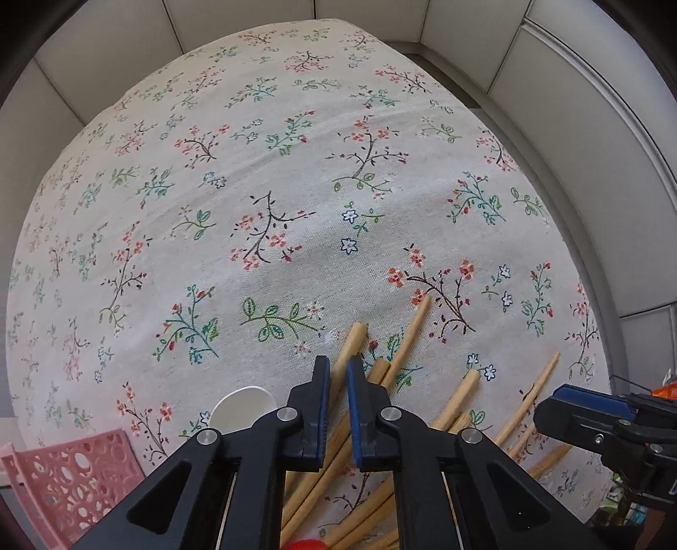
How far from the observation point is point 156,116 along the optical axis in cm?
17.5

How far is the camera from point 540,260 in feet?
0.48

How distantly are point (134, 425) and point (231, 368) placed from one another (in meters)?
0.09

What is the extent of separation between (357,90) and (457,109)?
0.09 metres

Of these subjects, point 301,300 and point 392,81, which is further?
point 392,81

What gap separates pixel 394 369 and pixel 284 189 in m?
0.13

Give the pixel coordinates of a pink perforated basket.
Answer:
[72, 478]

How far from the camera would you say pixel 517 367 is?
0.13m

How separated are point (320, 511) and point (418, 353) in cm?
11.1

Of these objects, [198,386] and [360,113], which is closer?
[198,386]

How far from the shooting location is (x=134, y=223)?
15.1cm

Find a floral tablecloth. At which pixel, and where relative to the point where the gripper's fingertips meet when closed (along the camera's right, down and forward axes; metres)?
[271, 203], offset (-0.043, -0.094, 0.023)

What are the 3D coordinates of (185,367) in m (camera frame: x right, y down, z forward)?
(-0.090, 0.041, 0.129)

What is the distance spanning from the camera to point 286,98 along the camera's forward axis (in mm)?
176

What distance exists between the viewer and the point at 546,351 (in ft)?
0.44

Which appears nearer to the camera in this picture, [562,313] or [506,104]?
[562,313]

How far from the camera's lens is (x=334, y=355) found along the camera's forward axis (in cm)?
13.3

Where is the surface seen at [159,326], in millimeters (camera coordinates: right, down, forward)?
(-112, 18, 133)

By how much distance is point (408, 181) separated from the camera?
0.15 metres
